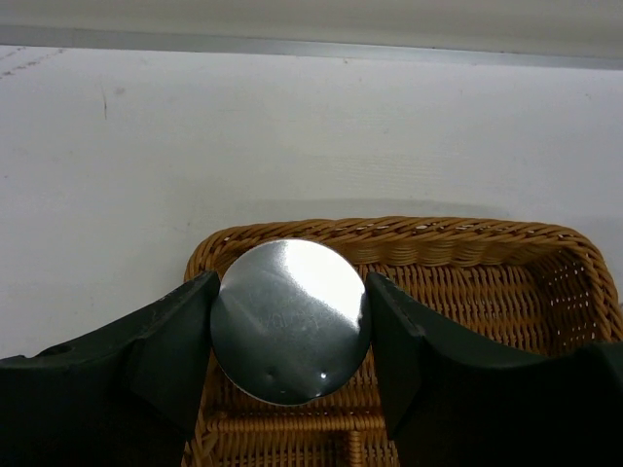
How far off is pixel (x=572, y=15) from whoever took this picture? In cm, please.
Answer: The depth is 35.5cm.
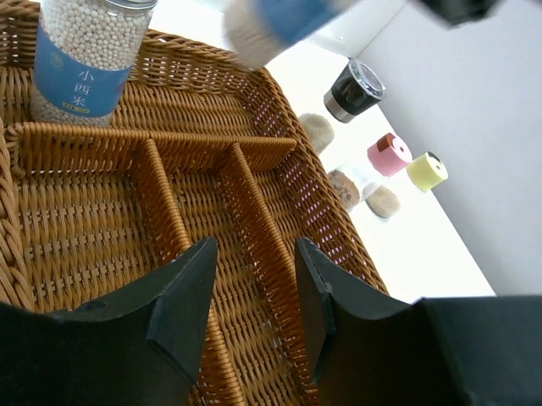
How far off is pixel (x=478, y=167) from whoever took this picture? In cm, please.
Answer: The depth is 66.1cm.
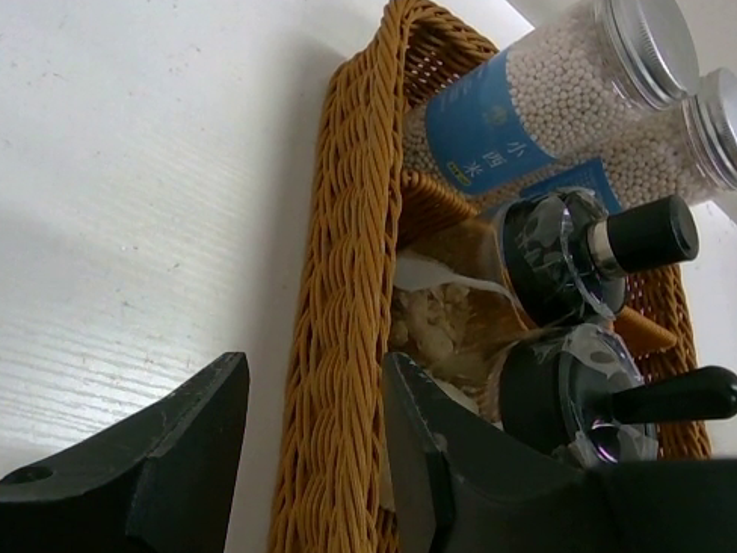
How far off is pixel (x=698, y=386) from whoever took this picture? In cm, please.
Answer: The depth is 18.2cm.
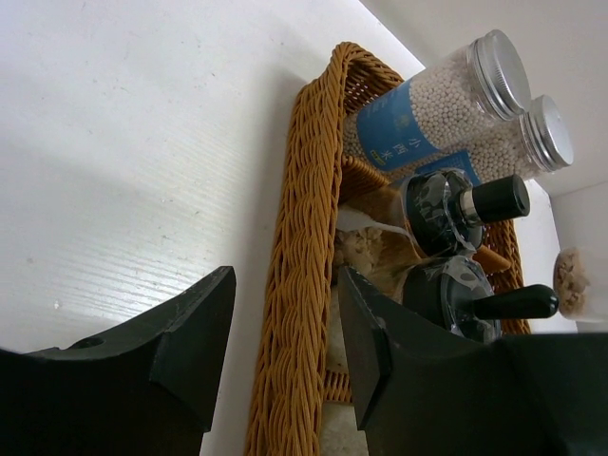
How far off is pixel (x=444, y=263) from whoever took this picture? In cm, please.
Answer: The depth is 19.9cm.
